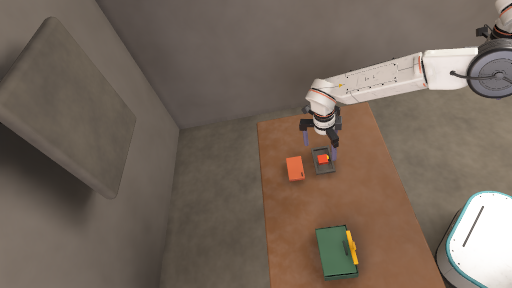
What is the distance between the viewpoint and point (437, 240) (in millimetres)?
1614

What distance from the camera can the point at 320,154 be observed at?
3.775 feet

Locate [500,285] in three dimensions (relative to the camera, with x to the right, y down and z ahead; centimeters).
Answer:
(103.3, 59.8, 123.0)

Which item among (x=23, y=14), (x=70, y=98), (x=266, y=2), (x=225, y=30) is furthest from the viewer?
(x=225, y=30)

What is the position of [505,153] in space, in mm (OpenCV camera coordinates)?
(1565, 60, 1826)

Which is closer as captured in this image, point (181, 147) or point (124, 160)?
point (124, 160)

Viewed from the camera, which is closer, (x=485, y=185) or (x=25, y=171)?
(x=25, y=171)

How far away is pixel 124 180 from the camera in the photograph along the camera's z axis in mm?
1614

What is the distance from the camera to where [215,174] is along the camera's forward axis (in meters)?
2.184

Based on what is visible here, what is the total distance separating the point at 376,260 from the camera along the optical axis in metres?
0.892

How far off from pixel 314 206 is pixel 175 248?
1225 mm

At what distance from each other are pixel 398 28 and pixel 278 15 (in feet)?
2.628

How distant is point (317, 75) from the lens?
7.099ft

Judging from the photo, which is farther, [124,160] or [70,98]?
[124,160]

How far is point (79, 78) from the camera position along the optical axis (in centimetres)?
106.6

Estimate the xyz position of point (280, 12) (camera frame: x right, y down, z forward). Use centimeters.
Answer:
(14.8, -79.5, 176.0)

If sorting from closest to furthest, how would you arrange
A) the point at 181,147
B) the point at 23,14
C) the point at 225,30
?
the point at 23,14
the point at 225,30
the point at 181,147

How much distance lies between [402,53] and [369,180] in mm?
1411

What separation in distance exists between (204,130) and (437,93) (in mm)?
1854

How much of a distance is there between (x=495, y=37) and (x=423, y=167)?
1.306 meters

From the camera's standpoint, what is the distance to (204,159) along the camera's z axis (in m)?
2.290

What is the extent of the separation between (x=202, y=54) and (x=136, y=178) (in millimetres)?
909

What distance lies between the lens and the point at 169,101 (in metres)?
2.277
